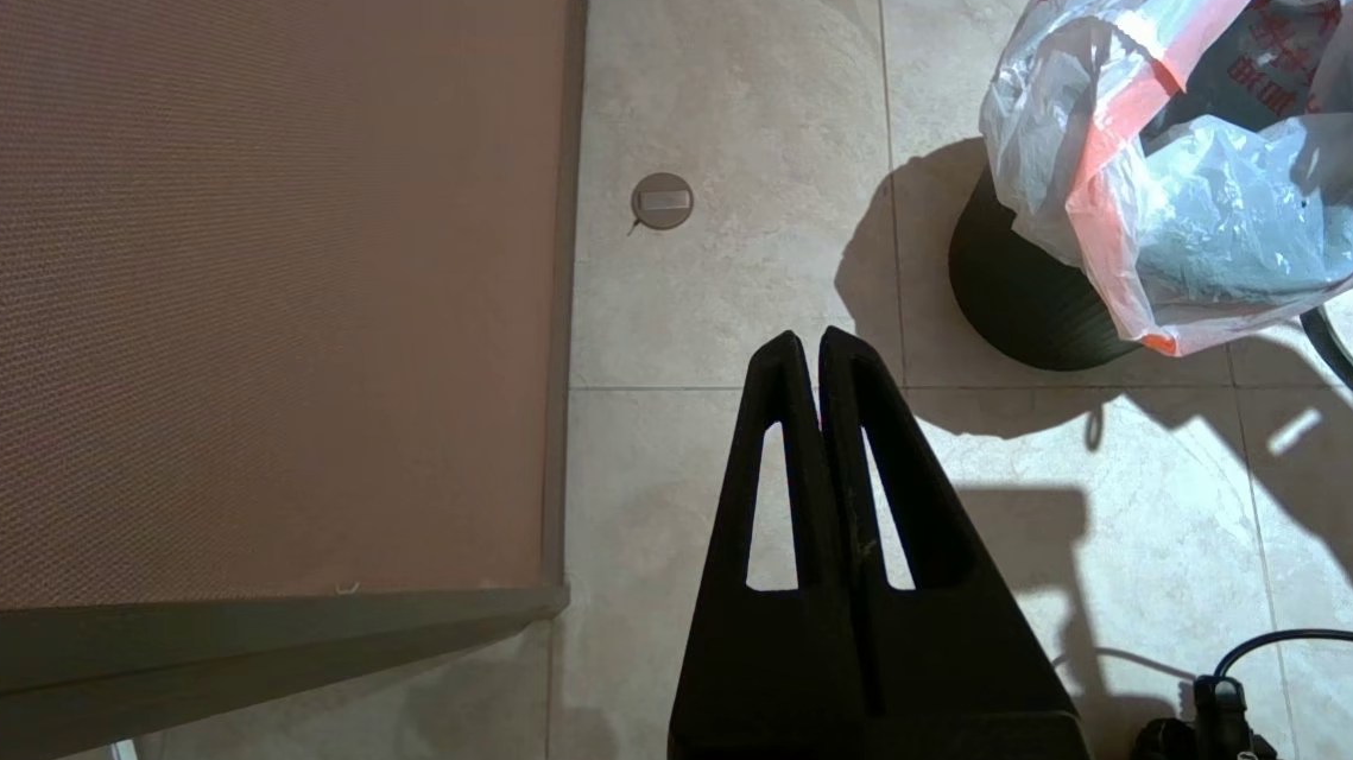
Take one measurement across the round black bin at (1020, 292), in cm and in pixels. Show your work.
True span ≈ 17.6 cm
Opposite edges: (959, 222), (1088, 368)
Span in pixels = √((1088 − 959)² + (368 − 222)²) = 195 px
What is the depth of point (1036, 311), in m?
0.63
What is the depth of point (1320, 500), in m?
0.69
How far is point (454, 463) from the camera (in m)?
0.44
